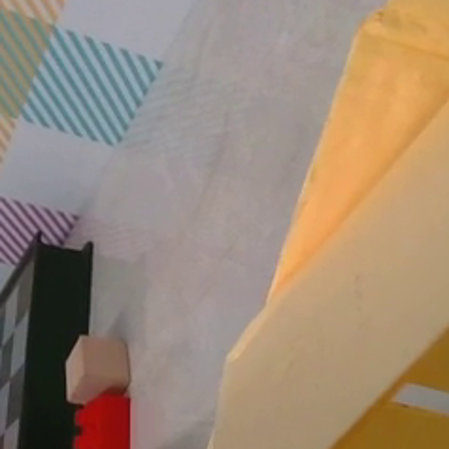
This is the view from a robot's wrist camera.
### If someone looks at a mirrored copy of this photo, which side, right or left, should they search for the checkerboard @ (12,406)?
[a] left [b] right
b

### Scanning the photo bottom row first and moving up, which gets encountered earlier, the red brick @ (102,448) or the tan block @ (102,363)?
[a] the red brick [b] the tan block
a

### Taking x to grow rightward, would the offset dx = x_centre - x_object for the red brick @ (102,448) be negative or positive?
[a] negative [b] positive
b

